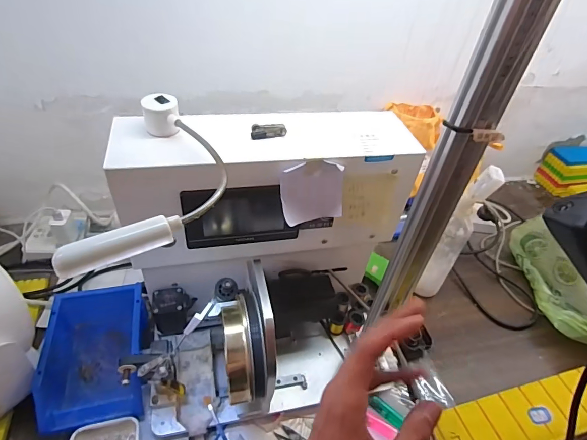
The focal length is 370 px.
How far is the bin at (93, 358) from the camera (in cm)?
54.6
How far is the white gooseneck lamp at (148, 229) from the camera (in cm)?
33.2
